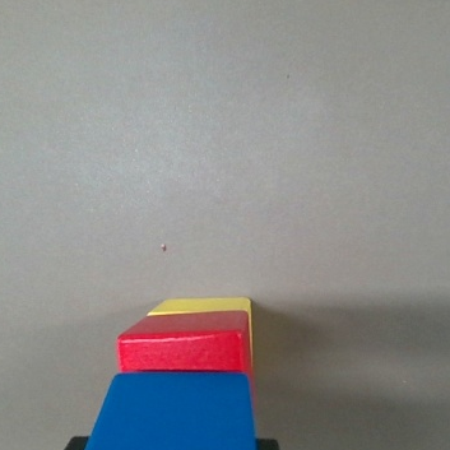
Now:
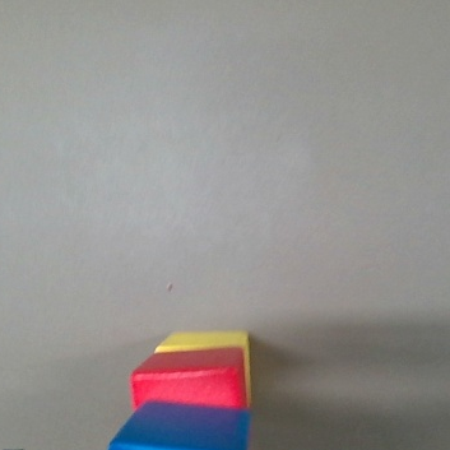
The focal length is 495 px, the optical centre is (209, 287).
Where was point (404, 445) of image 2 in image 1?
[422, 422]
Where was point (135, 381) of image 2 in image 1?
[122, 346]
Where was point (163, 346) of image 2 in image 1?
[157, 310]
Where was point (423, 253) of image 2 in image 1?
[448, 208]
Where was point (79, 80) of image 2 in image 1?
[61, 12]
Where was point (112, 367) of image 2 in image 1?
[101, 337]
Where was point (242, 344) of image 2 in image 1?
[245, 309]
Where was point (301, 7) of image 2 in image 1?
out of view
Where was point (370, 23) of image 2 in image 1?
out of view
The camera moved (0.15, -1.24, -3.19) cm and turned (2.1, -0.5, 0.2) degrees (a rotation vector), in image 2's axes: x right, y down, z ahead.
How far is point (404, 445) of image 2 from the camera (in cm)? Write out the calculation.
Match in image 1: (422, 422)
Lens distortion: small
Without the rotation = (422, 422) rotated by (-2.1, 0.5, -0.2) degrees = (430, 441)
Parallax in x = 430 - 404 = 26 px
Pixels from centre = 430 - 209 = 221 px
Depth = (focal length * move right - pixels from centre * move ahead) / parallax = (495 * 0.15 - 221 * (-3.19)) / 26 = (74.25 - (-704.99)) / 26 = 779.24 / 26 = 30.0 cm
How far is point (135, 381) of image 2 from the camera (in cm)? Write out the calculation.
Match in image 1: (122, 346)
Lens distortion: small
Without the rotation = (122, 346) rotated by (-2.1, 0.5, -0.2) degrees = (126, 365)
Parallax in y = 365 - 381 = -16 px
Pixels from centre = 365 - 287 = 78 px
Depth = (focal length * move down - pixels from centre * move ahead) / parallax = (495 * (-1.24) - 78 * (-3.19)) / (-16) = (-613.8 - (-248.82)) / (-16) = -364.98 / (-16) = 22.8 cm
